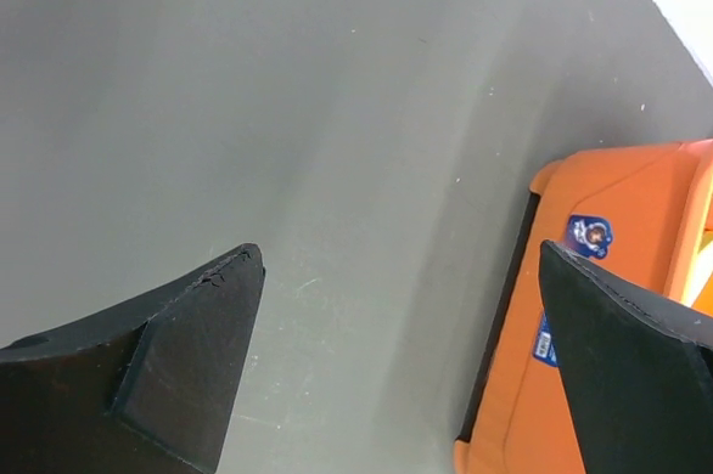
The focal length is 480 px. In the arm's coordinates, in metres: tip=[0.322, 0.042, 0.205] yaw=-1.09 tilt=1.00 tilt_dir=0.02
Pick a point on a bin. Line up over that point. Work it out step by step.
Bin: at (634, 209)
Where the gripper would land: (237, 220)
Offset right in the picture ≈ 0.251 m
Offset up in the picture ≈ 0.003 m
Picture right, in the arm's axes = (cos(yaw), sin(yaw)) = (cos(-1.09), sin(-1.09)) = (0.462, -0.887)
Picture up, in the arm's axes = (-sin(yaw), cos(yaw)) = (0.887, 0.462)
Move = offset right * picture right + offset up * picture up = 0.251 * (0.462, -0.887) + 0.003 * (0.887, 0.462) = (0.119, -0.221) m
New position = tip + move = (0.322, 0.042) + (0.119, -0.221) = (0.441, -0.179) m
Length of the move = sqrt(0.119^2 + (-0.221)^2) = 0.251 m
Lined up already (within 0.02 m)? 0.251 >= 0.02, so no
